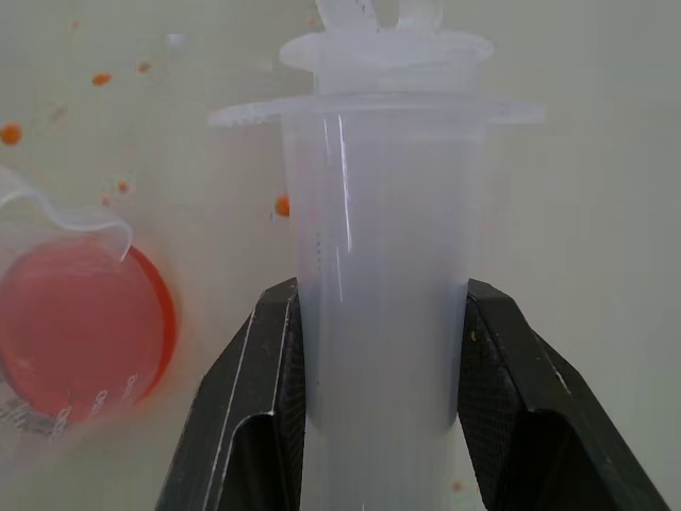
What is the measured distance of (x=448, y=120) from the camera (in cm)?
7.1

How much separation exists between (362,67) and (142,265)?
10.4cm

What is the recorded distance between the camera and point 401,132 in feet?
0.233

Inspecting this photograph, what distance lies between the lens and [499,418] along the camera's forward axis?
64 mm

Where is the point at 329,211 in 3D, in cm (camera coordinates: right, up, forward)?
(-0.1, 0.8, 7.6)

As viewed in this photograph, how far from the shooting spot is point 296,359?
0.234 ft

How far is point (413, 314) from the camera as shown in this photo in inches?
2.96

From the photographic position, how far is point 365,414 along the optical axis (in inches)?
3.12

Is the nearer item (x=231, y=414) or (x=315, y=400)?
(x=231, y=414)

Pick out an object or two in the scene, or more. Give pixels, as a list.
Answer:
- smaller cup [73, 330]

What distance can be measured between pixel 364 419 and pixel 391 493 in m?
0.017

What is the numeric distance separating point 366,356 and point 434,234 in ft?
0.083

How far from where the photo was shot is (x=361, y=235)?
7.4 cm

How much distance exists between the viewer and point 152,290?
142 mm

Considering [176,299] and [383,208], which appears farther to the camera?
[176,299]

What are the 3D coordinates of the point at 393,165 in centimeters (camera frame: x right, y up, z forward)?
(1.0, 1.5, 7.1)

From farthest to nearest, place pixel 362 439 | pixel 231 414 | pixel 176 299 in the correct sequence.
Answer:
pixel 176 299 > pixel 362 439 > pixel 231 414

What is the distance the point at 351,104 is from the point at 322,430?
62 mm
